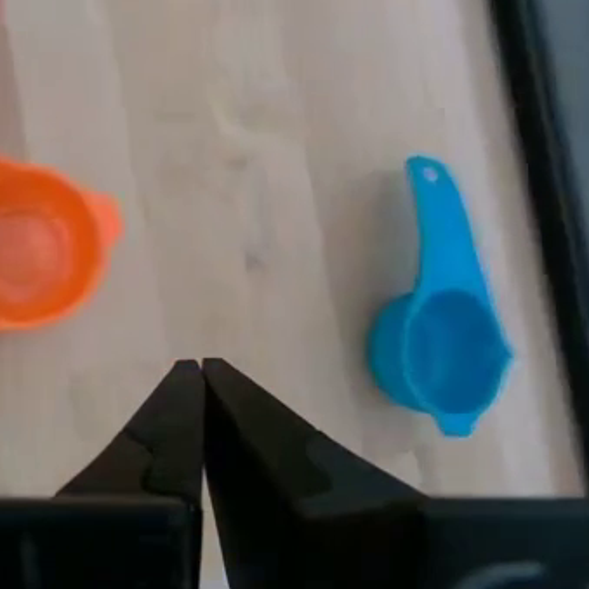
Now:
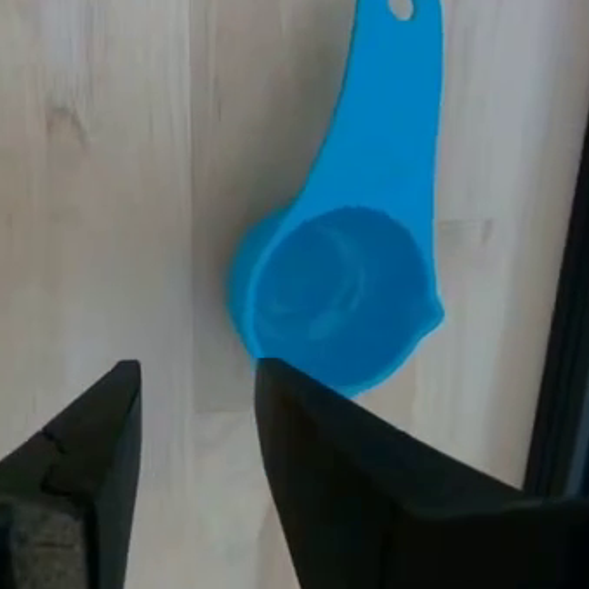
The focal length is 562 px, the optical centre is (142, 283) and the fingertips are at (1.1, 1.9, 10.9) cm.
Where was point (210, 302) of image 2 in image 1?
[357, 373]
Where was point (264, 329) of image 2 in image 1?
[417, 379]
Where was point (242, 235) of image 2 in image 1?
[367, 324]
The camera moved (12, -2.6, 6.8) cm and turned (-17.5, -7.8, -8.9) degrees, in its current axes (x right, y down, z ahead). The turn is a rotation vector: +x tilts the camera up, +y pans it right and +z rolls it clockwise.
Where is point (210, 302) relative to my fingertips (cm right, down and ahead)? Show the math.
Match in image 1: (357, 373)
Lens distortion: small
With the camera's turn undone = (357, 373) rotated by (17.5, 7.8, 8.9) degrees = (443, 241)
Shift in x = 443 - 210 = 233 px
Pixels from centre = 443 - 142 = 301 px
Depth = (focal length · move right - pixels from centre · move ahead) / shift = (562 · 12 - 301 · 6.8) / 233 = (6744 - 2046.8) / 233 = 4697.2 / 233 = 20.2 cm
Right of the camera = (x - centre x) · depth / focal length = (210 - 142) · 20.2 / 562 = 2.4 cm
Down from the camera = (y - centre y) · depth / focal length = (302 - 283) · 20.2 / 562 = 0.7 cm
From the fingertips = (right, down, depth) - fingertips = (2.4, 0.7, 20.2) - (1.1, 1.9, 10.9) = (1.3, -1.2, 9.3) cm
If I closed now, would that point be between the fingertips? no
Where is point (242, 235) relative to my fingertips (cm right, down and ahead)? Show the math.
Match in image 1: (367, 324)
Lens distortion: small
With the camera's turn undone = (367, 324) rotated by (17.5, 7.8, 8.9) degrees = (470, 191)
Shift in x = 470 - 242 = 228 px
Pixels from centre = 470 - 142 = 328 px
Depth = (focal length · move right - pixels from centre · move ahead) / shift = (562 · 12 - 328 · 6.8) / 228 = (6744 - 2230.4) / 228 = 4513.6 / 228 = 19.8 cm
Right of the camera = (x - centre x) · depth / focal length = (242 - 142) · 19.8 / 562 = 3.5 cm
Down from the camera = (y - centre y) · depth / focal length = (235 - 283) · 19.8 / 562 = -1.7 cm
From the fingertips = (right, down, depth) - fingertips = (3.5, -1.7, 19.8) - (1.1, 1.9, 10.9) = (2.4, -3.6, 8.9) cm
If I closed now, would that point be between the fingertips? no
